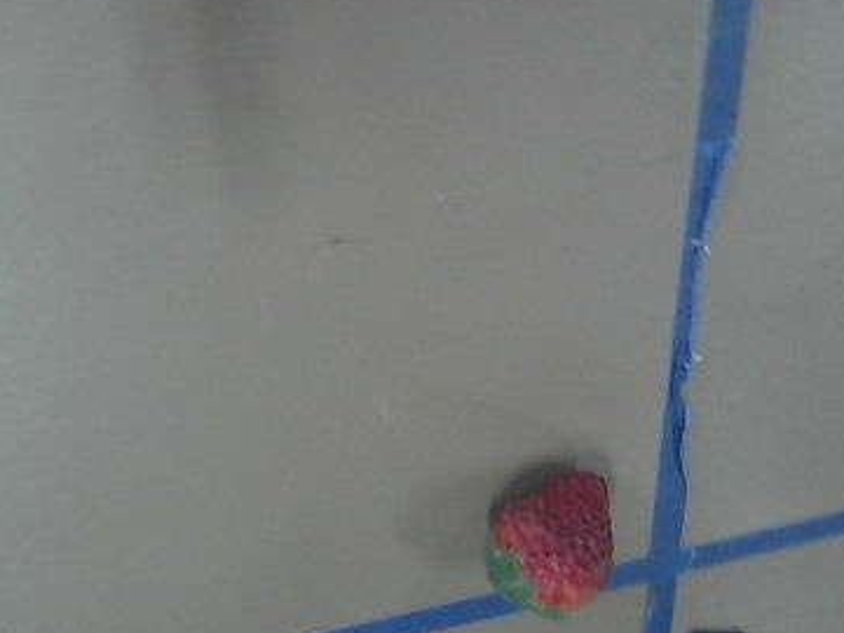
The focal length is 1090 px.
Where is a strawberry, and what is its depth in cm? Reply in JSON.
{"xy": [549, 547], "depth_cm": 27.3}
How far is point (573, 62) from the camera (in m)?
0.238
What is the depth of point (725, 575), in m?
0.330
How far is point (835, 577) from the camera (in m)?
0.341
